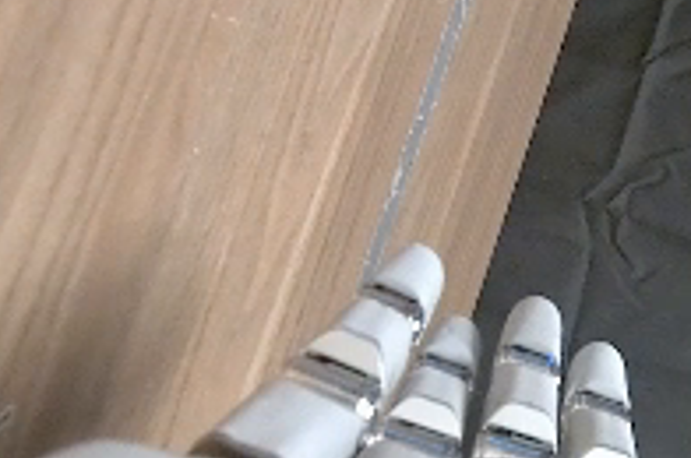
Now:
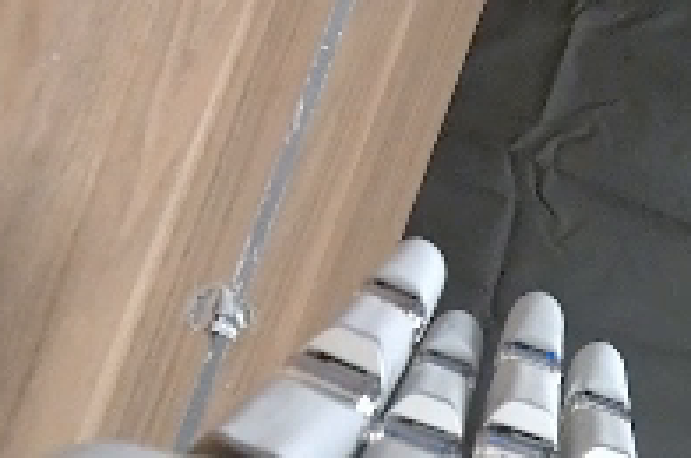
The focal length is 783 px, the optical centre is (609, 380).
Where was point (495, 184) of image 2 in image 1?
[570, 233]
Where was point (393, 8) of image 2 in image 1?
[477, 73]
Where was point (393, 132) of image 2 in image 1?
[474, 189]
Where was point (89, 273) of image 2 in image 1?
[217, 346]
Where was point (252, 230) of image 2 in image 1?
[352, 294]
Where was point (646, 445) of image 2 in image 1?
out of view
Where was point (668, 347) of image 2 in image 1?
out of view
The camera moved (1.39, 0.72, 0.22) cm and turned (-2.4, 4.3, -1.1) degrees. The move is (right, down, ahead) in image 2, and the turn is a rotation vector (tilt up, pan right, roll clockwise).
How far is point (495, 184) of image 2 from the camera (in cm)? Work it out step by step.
Match in image 1: (570, 233)
Lens distortion: small, but non-square pixels can throw off triangulation
Depth ≈ 62.7 cm
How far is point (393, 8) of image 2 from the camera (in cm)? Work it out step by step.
Match in image 1: (477, 73)
Lens distortion: small, but non-square pixels can throw off triangulation
Depth ≈ 42.4 cm
